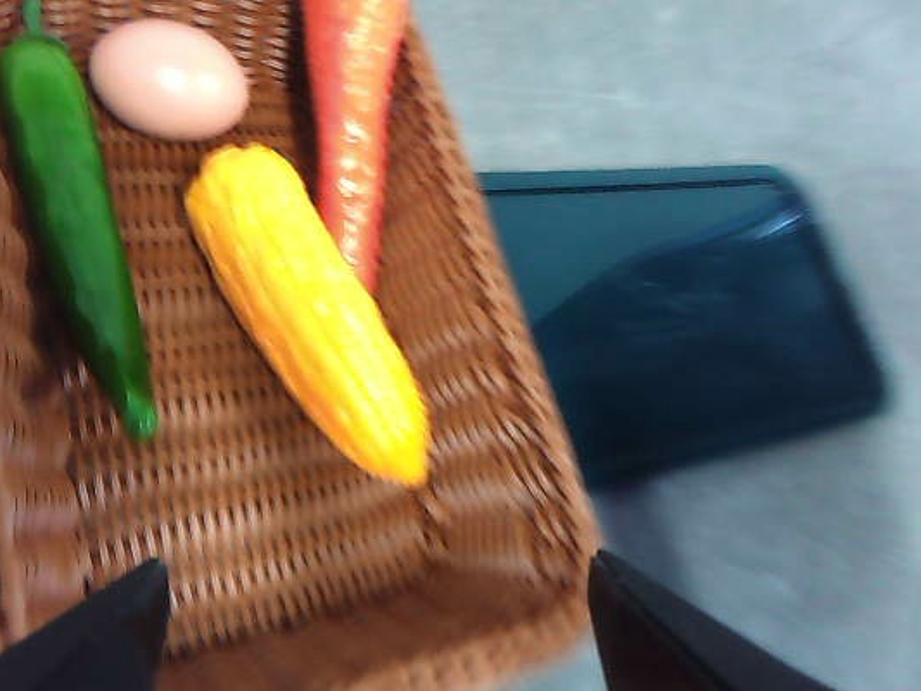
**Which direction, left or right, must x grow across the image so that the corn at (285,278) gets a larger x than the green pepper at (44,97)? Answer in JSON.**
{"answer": "right"}

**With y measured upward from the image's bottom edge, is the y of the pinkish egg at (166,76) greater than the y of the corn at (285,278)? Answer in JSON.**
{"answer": "yes"}

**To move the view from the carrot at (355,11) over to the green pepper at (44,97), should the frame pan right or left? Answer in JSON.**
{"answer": "left"}

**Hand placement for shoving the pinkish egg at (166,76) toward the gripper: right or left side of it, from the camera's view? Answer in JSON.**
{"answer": "left"}

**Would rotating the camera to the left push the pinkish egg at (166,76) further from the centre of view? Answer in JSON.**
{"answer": "no"}

